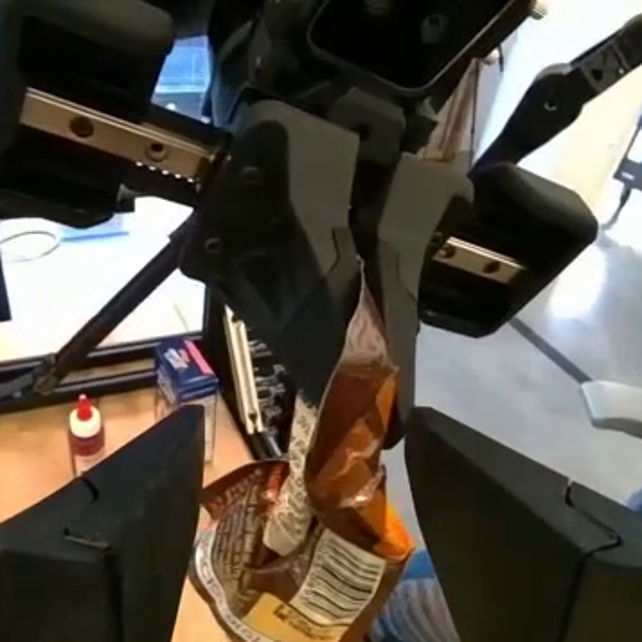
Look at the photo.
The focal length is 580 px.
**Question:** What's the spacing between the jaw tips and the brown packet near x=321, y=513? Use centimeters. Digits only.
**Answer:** 2.0

